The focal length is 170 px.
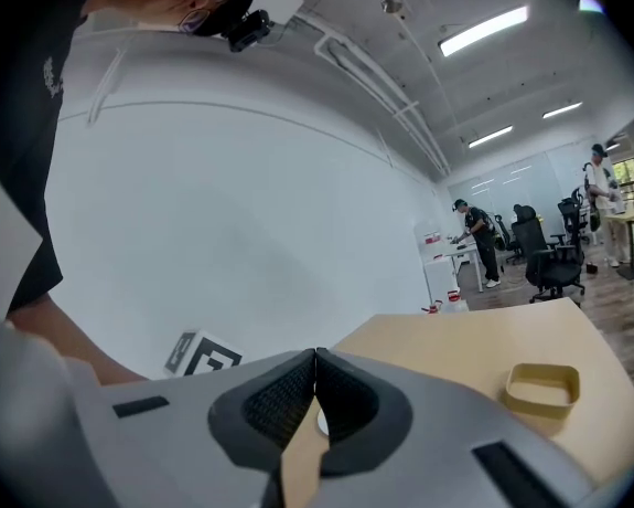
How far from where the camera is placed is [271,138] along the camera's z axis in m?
0.796

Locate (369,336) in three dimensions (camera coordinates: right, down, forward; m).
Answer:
(0.248, 0.383, 0.705)

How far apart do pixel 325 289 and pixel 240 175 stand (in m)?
0.636

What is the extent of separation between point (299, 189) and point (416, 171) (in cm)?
301.4

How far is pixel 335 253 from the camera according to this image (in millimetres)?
868

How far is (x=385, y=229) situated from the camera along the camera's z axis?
1284 mm

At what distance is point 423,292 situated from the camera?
1.534m

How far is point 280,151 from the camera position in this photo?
812 millimetres

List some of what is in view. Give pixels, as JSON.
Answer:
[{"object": "container", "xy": [544, 384]}, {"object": "plate", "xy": [321, 425]}]

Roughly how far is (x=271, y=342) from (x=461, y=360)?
0.623 metres

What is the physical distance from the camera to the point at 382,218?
1300 mm

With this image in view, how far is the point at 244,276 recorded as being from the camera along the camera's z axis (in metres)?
0.558

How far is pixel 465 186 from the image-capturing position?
3.287m

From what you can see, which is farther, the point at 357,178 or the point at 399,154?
the point at 399,154

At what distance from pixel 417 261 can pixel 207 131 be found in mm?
1929

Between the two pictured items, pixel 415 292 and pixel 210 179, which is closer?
pixel 210 179

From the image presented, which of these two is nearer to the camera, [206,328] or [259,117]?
[206,328]

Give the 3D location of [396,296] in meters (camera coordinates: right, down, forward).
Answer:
(0.598, 0.315, 1.153)
